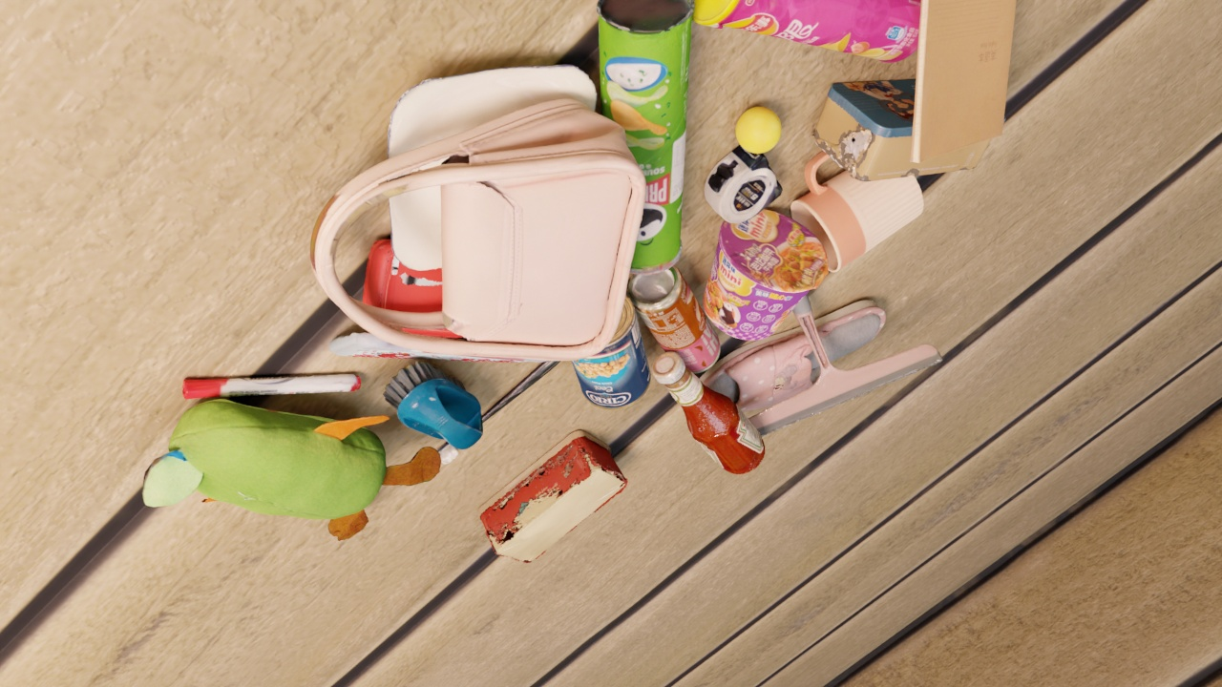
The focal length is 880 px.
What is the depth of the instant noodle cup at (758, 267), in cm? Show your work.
Edges: (763, 209), (763, 338)
Real size across the view ≈ 13.0 cm
Size in the image = 338 - 209 = 129 px
Depth = focal length * real size / size in the image = 880 * 13.0 / 129 = 88.7 cm
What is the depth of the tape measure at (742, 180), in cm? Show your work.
Edges: (709, 204), (766, 157)
Real size across the view ≈ 7.0 cm
Size in the image = sqrt((766 - 709)^2 + (204 - 157)^2) = 74 px
Depth = focal length * real size / size in the image = 880 * 7.0 / 74 = 83.2 cm
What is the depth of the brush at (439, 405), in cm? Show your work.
Edges: (393, 377), (480, 437)
Real size across the view ≈ 9.8 cm
Size in the image = sqrt((480 - 393)^2 + (437 - 377)^2) = 106 px
Depth = focal length * real size / size in the image = 880 * 9.8 / 106 = 81.4 cm
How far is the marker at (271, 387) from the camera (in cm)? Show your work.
Edges: (182, 388), (360, 383)
Real size across the view ≈ 15.3 cm
Size in the image = sqrt((360 - 182)^2 + (388 - 383)^2) = 178 px
Depth = focal length * real size / size in the image = 880 * 15.3 / 178 = 75.6 cm
